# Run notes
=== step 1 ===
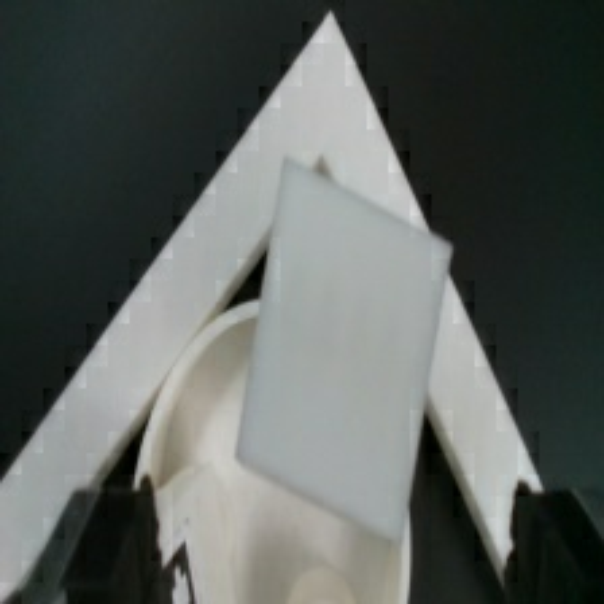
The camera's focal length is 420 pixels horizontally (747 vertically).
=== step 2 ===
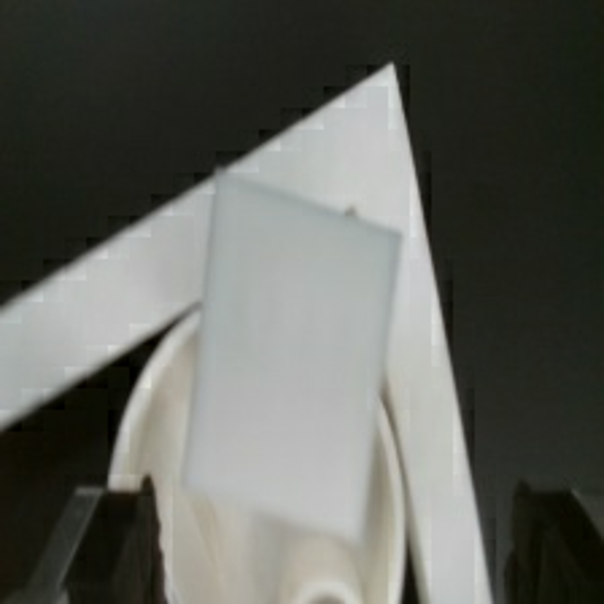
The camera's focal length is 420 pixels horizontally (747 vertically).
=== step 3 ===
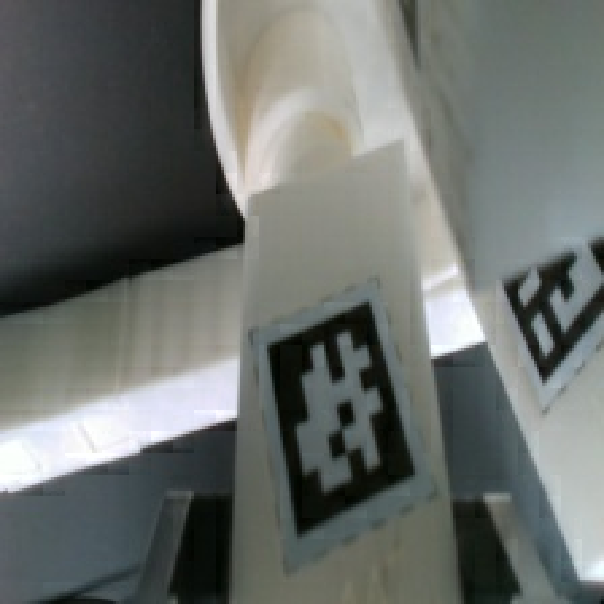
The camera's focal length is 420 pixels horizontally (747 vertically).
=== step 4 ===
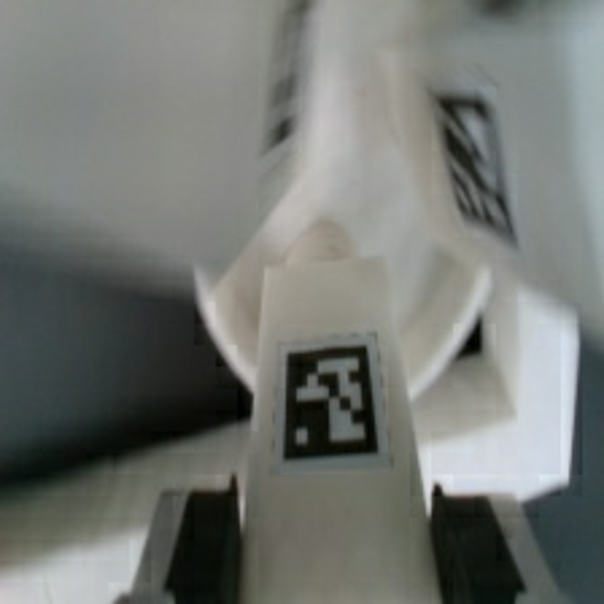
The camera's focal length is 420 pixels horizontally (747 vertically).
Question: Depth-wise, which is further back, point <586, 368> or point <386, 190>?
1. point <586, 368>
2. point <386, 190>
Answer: 1. point <586, 368>

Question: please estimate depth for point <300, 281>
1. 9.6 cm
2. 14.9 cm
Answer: 1. 9.6 cm

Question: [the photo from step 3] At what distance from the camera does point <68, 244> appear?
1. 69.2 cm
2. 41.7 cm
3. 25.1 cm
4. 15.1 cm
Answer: 4. 15.1 cm

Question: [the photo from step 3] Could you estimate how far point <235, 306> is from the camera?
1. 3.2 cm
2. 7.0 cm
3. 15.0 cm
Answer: 3. 15.0 cm

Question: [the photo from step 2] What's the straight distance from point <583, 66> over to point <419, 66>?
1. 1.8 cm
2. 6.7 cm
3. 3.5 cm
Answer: 2. 6.7 cm

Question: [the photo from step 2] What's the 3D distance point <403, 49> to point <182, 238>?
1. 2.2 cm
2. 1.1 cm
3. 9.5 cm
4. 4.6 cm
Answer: 3. 9.5 cm

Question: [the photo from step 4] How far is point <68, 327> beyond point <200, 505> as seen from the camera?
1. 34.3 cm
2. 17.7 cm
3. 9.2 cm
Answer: 3. 9.2 cm

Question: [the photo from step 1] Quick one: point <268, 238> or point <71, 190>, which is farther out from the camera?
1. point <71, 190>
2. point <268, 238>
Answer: 1. point <71, 190>

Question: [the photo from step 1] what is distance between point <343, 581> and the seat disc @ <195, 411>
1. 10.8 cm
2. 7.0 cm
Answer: 2. 7.0 cm

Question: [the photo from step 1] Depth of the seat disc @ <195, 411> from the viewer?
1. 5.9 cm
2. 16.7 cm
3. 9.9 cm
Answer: 2. 16.7 cm

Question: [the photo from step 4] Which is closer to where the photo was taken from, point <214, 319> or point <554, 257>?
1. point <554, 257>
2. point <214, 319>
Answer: 1. point <554, 257>

